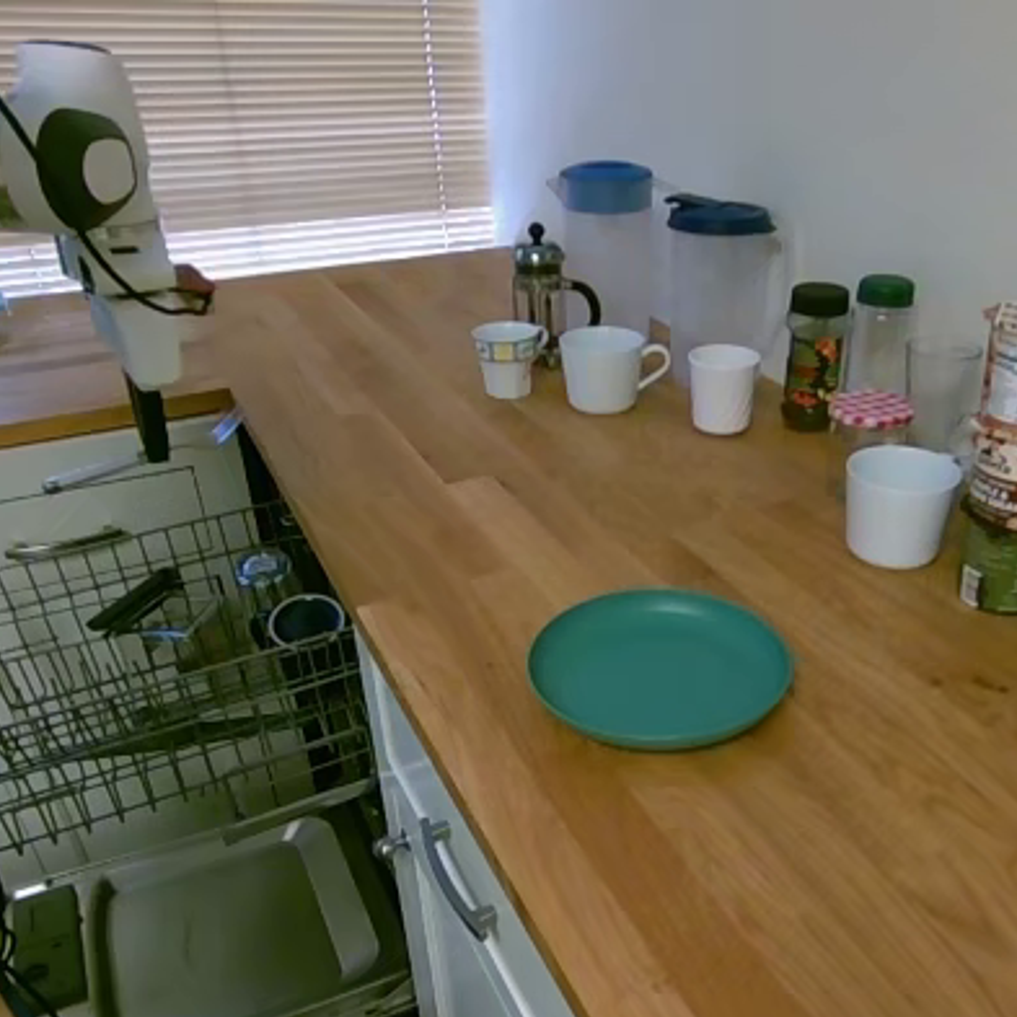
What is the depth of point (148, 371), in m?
0.845
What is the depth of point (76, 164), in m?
0.732
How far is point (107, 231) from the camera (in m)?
0.830
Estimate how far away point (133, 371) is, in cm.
84.0
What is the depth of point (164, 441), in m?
0.966
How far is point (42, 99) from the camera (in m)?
0.729
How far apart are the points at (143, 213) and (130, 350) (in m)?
0.122
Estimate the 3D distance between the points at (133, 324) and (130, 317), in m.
0.006
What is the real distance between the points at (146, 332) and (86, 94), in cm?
17.8
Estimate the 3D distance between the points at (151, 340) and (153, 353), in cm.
1.1
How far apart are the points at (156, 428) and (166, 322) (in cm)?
14.6
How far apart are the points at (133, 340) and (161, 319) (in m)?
0.029
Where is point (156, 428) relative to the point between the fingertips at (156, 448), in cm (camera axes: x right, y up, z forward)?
1.1, 1.6, -2.3
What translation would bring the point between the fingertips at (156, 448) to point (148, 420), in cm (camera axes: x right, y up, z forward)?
0.8, 2.2, -3.2
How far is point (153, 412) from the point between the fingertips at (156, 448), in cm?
4.6
